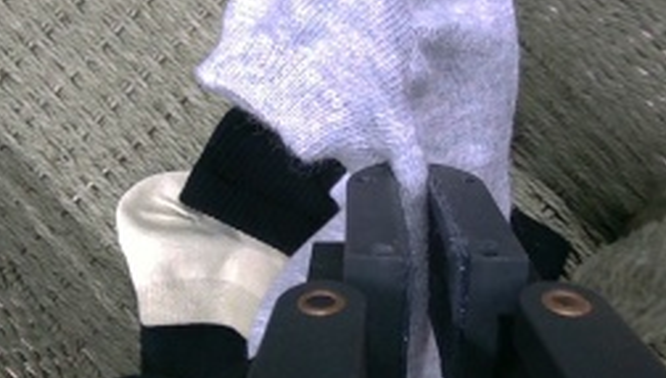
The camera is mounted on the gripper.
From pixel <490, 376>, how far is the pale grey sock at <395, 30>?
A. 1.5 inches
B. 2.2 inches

B

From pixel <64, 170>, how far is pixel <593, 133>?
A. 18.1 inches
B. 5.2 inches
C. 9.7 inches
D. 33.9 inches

C

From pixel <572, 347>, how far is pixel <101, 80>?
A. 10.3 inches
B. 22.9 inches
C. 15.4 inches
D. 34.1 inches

A

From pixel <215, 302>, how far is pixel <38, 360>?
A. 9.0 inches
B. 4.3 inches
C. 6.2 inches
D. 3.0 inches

D

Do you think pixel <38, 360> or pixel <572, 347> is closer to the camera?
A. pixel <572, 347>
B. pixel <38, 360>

A

